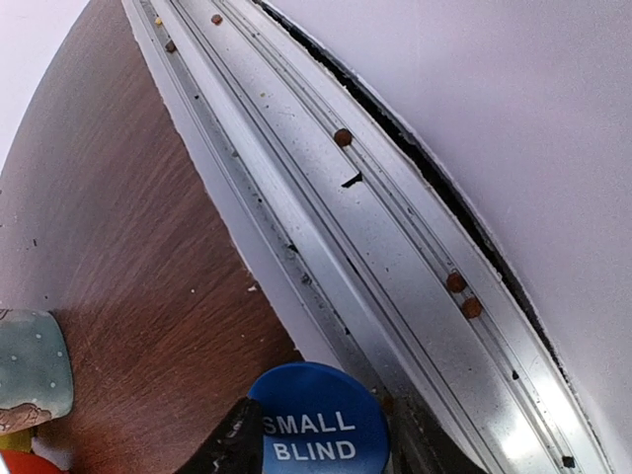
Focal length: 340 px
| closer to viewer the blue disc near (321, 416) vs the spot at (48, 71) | the blue disc near (321, 416) |
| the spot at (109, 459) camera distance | 137 millimeters |
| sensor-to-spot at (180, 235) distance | 118 millimeters |
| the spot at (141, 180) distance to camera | 132 millimeters |
